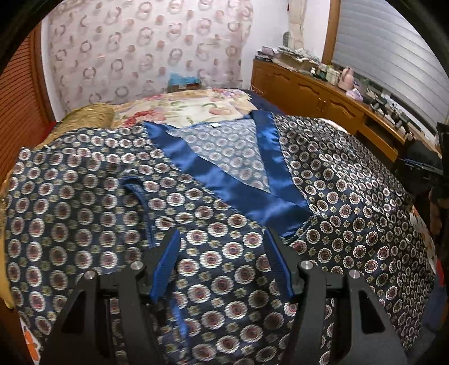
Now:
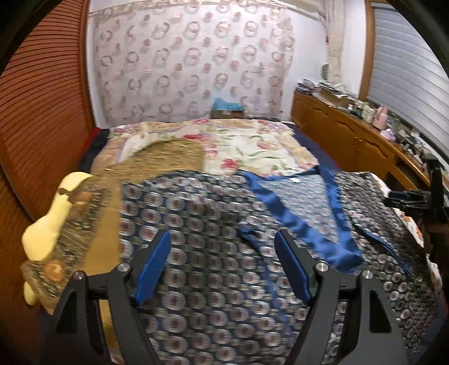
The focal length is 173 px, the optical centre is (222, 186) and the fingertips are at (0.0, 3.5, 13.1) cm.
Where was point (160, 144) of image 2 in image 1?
[73, 113]
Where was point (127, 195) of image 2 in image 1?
[21, 158]
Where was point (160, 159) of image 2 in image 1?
[70, 127]
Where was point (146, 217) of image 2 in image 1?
[30, 174]
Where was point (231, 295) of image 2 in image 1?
[104, 257]
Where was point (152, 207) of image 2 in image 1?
[37, 165]
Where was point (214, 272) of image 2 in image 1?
[85, 227]
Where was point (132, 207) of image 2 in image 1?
[21, 167]
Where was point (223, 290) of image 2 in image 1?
[95, 250]
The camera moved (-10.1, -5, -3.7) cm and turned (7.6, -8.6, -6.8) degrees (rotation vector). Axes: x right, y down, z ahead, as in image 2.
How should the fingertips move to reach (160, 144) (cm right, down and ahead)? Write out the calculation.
Match in image 1: (73, 113)
Lens distortion: too large to triangulate
Depth: about 27.7 cm
Right of the camera: about -10.7 cm
Down from the camera: about -7.3 cm
From the fingertips = (right, down, depth) - fingertips = (-10.7, -7.3, 27.7) - (0.0, 3.5, 13.1) = (-10.7, -10.8, 14.6) cm
Between the fingers? no
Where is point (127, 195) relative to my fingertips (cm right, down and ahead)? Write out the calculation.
Match in image 1: (21, 158)
Lens distortion: too large to triangulate
Depth: about 15.1 cm
Right of the camera: about -9.4 cm
Down from the camera: about 0.9 cm
From the fingertips = (right, down, depth) - fingertips = (-9.4, 0.9, 15.1) - (0.0, 3.5, 13.1) = (-9.4, -2.6, 2.0) cm
Between the fingers? no
